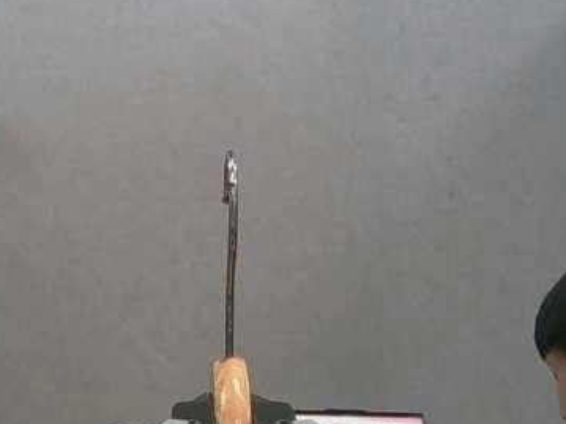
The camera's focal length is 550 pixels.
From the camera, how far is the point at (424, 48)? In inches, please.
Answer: 53.5
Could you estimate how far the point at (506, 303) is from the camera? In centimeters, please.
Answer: 126.5
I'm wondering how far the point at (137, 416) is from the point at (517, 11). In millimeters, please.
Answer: 1281
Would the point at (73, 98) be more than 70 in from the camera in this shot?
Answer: no
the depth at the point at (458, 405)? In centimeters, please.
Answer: 120.5
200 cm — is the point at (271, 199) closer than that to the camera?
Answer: yes
